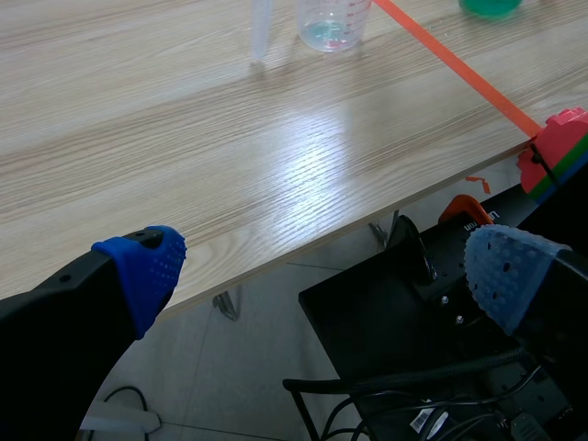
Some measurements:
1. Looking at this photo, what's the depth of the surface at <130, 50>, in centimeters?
39.8 centimeters
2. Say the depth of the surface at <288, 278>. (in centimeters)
102.6 centimeters
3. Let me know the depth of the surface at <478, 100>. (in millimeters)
364 millimeters
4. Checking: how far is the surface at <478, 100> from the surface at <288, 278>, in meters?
0.746 meters
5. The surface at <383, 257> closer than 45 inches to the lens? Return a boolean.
true
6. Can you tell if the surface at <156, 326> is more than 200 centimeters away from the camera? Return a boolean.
false
